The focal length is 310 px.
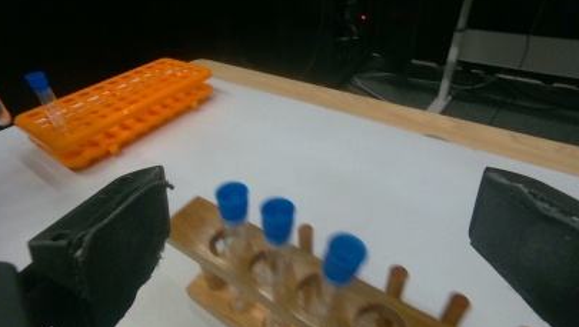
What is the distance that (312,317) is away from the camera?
14.2 cm

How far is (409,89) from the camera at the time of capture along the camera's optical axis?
1.838 metres

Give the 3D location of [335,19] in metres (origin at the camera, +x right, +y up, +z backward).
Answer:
(0.237, 0.752, -1.606)

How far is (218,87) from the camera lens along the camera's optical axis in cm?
54.1

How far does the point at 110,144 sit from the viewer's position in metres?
0.388

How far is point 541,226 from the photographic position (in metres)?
0.066

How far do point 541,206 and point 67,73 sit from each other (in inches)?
50.90

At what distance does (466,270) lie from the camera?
0.248 m

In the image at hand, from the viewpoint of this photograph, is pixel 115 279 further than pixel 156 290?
No

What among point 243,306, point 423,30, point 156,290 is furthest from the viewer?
point 423,30

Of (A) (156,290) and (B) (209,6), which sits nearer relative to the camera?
(A) (156,290)

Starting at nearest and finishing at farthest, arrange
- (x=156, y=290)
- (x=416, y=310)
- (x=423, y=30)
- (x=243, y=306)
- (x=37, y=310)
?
(x=37, y=310), (x=416, y=310), (x=243, y=306), (x=156, y=290), (x=423, y=30)

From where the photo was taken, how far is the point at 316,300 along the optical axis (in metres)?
0.149

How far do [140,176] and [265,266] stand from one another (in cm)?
10.5

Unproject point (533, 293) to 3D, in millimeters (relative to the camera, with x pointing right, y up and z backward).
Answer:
(54, -29, -69)

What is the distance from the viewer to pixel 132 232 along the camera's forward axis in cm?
6.9

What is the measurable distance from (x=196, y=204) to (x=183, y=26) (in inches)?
58.90

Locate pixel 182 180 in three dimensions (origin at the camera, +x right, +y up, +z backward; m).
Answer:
(-0.122, -0.019, -0.353)

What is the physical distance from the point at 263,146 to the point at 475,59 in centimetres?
151.1

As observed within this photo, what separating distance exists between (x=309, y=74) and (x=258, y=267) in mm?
1570

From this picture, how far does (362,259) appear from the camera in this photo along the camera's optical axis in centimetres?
12.2

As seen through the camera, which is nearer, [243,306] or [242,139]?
[243,306]

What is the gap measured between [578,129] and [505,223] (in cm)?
186.7
